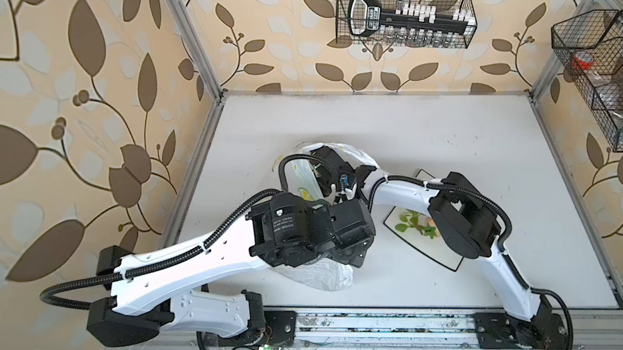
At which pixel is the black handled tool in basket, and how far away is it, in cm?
(366, 16), 85.9 cm
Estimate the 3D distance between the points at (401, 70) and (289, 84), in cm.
41.2
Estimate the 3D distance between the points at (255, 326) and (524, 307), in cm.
50.6
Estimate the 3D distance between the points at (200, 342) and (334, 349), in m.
0.296
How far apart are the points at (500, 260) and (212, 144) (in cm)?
90.5
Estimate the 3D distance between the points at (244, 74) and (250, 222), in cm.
88.1
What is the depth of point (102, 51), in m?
0.732
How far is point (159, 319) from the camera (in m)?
0.459
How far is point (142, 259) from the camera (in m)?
0.416
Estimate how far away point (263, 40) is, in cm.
109.6
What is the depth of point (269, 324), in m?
0.756
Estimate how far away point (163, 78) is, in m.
0.929
